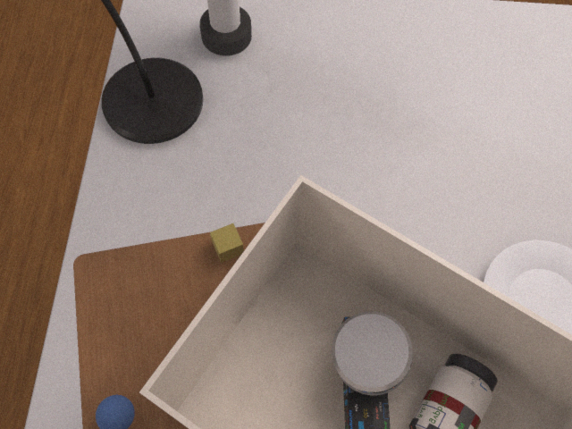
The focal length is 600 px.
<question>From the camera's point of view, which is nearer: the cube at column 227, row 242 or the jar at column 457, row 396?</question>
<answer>The jar</answer>
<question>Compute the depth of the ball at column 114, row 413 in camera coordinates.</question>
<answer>Roughly 25.0 inches</answer>
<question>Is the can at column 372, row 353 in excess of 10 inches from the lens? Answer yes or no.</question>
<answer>Yes</answer>
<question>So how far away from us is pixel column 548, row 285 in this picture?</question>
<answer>Roughly 29.4 inches</answer>
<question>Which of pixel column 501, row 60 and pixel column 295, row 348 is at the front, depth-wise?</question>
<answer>Pixel column 295, row 348</answer>
